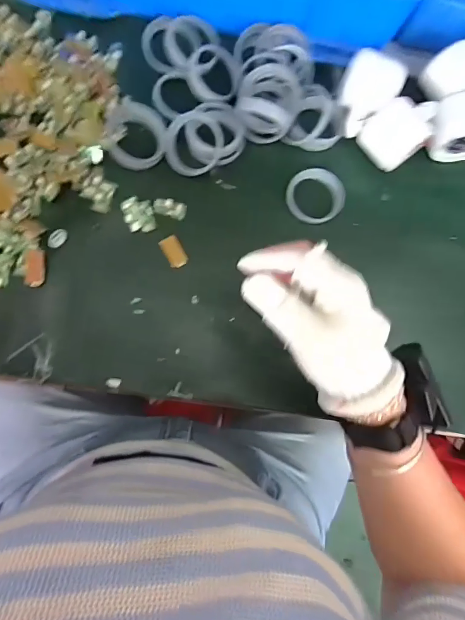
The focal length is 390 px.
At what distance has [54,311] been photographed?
1.191 ft

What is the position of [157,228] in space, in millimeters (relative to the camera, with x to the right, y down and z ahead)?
(-77, -83, 392)

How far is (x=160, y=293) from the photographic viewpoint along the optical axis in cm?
38.5

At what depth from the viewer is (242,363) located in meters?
0.383

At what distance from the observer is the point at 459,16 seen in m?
0.445

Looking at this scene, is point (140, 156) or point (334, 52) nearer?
point (140, 156)

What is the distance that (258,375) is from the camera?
380 mm

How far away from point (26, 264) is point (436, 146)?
1.476 ft

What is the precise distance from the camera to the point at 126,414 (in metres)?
0.498

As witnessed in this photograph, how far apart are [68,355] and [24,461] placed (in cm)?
23.1

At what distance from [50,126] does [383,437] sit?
42.8cm

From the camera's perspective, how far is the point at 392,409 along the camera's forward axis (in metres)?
0.286

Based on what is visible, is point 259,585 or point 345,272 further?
point 345,272

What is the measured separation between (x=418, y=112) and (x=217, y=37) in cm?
23.8

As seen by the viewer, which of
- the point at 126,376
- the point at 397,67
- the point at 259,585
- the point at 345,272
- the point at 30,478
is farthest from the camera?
the point at 30,478

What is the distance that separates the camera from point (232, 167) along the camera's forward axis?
41.8cm

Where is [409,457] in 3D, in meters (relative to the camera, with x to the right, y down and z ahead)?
(0.137, 0.115, 0.304)

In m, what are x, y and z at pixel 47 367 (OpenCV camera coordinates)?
(-0.168, 0.052, 0.346)

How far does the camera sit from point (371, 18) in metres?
0.399

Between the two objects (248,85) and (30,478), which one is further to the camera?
(30,478)

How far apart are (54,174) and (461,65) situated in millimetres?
450

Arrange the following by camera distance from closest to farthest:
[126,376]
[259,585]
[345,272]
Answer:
1. [259,585]
2. [345,272]
3. [126,376]

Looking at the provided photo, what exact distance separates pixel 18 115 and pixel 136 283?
0.701ft
